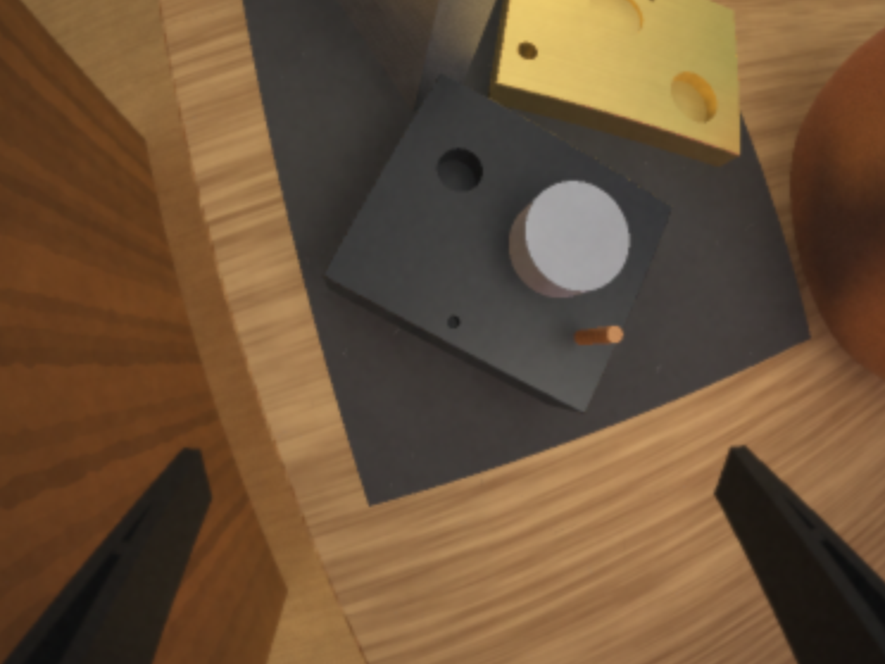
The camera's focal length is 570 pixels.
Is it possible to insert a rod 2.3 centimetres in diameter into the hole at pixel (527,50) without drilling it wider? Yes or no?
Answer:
no
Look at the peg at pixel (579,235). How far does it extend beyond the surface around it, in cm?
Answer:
2.4
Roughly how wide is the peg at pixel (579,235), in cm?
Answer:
4.1
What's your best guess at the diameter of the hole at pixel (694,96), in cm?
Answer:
3.0
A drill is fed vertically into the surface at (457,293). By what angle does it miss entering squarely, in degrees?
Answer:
0
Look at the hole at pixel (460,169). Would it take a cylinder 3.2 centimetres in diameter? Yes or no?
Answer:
no
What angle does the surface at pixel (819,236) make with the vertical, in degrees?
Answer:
15
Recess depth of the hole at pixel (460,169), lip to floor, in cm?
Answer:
1.5
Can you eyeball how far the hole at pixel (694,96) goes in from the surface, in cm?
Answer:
1.1
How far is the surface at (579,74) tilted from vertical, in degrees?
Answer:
90
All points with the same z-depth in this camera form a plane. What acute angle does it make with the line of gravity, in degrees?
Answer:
82
